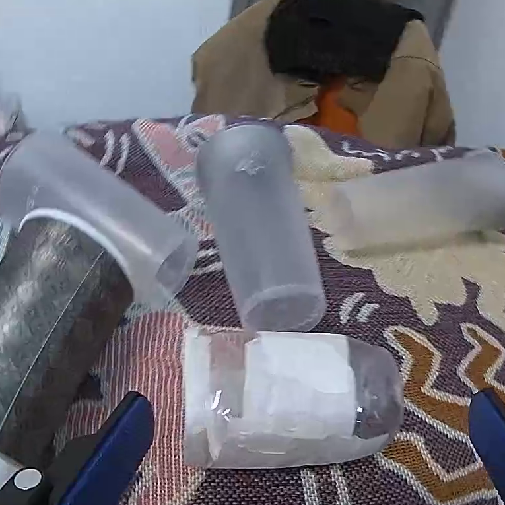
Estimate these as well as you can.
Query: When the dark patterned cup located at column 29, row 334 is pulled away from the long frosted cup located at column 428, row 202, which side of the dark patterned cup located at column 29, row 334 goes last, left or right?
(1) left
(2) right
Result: (2)
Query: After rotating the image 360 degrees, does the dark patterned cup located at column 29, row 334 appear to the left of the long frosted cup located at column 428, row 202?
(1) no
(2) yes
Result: (2)
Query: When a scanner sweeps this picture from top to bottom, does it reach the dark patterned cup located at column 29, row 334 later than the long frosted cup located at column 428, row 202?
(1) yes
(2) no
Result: (1)
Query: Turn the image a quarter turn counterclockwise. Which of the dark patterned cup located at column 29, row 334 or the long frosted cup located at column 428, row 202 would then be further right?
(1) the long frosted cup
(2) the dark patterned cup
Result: (2)
